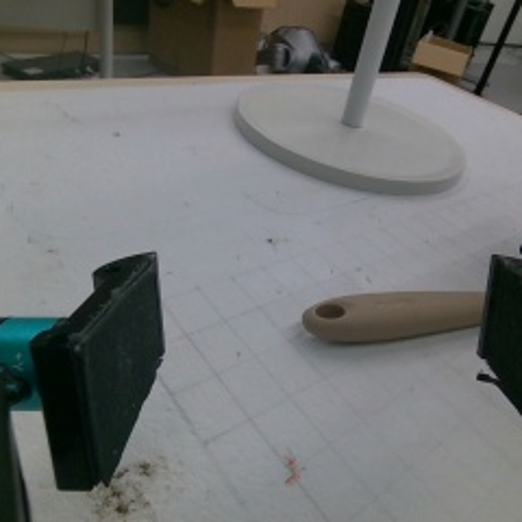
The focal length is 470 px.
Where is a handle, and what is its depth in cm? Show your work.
Pixel: (364, 318)
Edge pixels: (392, 292), (395, 337)
Apparent size = sqrt((395 - 392)^2 + (337 - 292)^2) = 45 px
True size: about 2.2 cm
Depth = focal length * true size / apparent size = 470 * 2.2 / 45 = 23.0 cm
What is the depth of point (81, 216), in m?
0.257
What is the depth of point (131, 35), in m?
2.417
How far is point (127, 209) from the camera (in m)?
0.270
